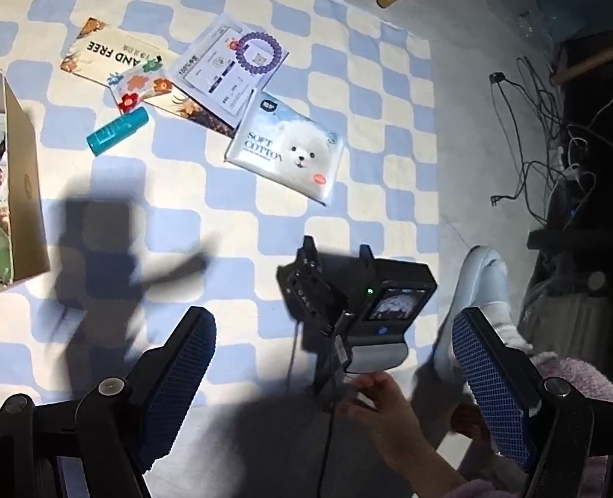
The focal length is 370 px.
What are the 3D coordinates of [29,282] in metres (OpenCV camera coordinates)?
(-0.278, 0.042, 0.305)

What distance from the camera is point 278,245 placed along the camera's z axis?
434 millimetres

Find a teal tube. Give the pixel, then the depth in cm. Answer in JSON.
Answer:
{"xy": [117, 132], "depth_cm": 33.3}

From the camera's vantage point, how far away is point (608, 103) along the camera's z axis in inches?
28.84

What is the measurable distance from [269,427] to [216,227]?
25.1 centimetres

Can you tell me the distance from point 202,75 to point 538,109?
783 millimetres

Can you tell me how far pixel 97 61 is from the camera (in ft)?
1.057

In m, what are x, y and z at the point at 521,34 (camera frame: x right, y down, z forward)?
(0.543, -0.533, 0.730)

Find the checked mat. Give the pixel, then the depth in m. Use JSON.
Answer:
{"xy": [215, 241], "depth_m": 0.400}

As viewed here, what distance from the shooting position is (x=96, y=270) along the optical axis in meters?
0.341

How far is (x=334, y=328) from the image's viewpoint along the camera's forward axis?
0.395m

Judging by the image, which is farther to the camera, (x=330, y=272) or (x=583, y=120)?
(x=583, y=120)

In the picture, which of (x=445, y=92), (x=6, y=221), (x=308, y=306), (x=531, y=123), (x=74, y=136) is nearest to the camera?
(x=6, y=221)

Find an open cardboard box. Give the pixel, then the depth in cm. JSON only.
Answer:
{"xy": [26, 181], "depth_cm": 24.8}

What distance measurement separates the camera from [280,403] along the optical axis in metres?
0.438

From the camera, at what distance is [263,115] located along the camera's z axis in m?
0.411

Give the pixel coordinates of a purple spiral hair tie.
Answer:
(258, 47)

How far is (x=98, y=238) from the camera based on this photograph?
1.120ft

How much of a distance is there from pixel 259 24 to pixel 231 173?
0.636 ft

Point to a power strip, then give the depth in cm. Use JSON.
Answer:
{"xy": [569, 168], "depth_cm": 79.5}

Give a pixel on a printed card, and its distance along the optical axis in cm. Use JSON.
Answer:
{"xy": [107, 54], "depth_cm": 32.7}

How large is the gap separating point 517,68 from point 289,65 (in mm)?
612

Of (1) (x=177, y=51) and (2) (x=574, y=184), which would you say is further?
(2) (x=574, y=184)
